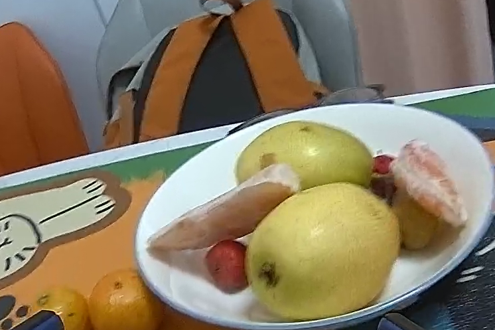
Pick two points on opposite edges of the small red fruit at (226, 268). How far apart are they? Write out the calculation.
Real span ~ 2.8 cm
Edges: (225, 240), (227, 292)
Span in the image = sqrt((227 - 225)**2 + (292 - 240)**2) = 52 px
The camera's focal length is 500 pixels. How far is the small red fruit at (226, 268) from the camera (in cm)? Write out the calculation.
Distance from the camera = focal length * real span / span in the image = 500 * 2.8 / 52 = 26.9 cm
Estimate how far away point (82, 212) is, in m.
0.421
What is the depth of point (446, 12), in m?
1.302
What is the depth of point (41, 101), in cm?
102.4
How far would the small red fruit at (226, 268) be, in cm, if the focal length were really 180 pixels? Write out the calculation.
Distance from the camera = focal length * real span / span in the image = 180 * 2.8 / 52 = 9.7 cm
